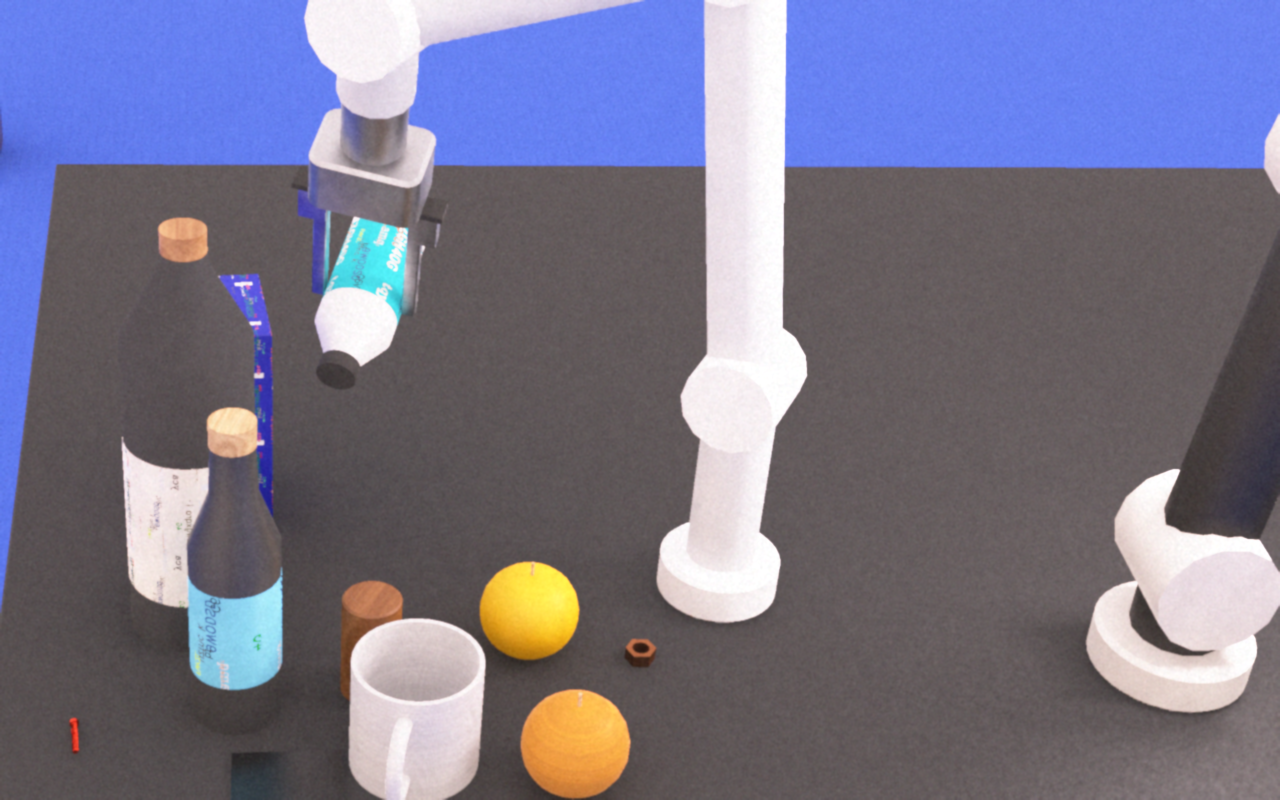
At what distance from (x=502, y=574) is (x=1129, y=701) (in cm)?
46.4

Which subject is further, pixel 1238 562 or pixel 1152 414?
pixel 1152 414

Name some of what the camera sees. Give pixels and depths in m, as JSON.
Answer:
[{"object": "nut", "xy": [640, 653], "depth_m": 1.430}, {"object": "bottle", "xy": [234, 588], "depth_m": 1.269}]

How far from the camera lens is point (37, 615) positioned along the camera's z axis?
1419 mm

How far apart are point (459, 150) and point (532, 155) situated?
0.500 ft

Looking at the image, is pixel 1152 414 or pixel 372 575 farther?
pixel 1152 414

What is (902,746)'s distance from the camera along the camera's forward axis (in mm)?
1388

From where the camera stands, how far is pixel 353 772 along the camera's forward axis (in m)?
1.312

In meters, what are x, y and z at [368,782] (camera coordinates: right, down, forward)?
(-0.176, 0.248, 1.298)

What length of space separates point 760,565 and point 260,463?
14.93 inches

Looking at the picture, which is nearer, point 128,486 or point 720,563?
point 128,486

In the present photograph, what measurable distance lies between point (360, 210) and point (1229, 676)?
2.304 feet

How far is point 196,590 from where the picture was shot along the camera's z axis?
1.280 m

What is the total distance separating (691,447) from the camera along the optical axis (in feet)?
5.518

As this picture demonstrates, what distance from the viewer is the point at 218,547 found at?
1.258m

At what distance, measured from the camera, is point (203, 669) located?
4.300ft

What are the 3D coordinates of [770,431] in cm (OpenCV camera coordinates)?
(9.1, 2.2, 139.3)

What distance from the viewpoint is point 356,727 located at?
1.287 meters
